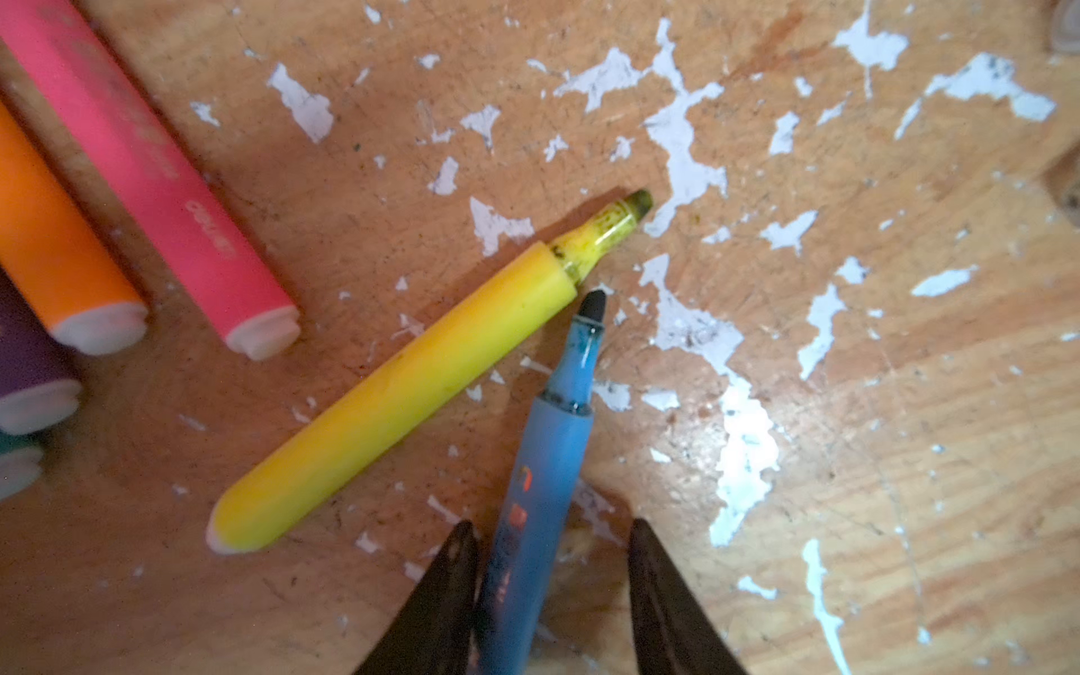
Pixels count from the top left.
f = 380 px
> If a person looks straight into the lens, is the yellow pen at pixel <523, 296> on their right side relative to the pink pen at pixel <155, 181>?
no
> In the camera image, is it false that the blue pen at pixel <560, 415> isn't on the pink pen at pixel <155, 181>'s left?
no
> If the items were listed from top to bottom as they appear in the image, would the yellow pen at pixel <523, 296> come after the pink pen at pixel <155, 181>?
yes
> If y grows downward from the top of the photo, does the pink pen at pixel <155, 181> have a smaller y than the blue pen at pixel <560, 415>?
yes
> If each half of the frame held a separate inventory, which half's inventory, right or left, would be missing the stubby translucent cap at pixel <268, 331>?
right
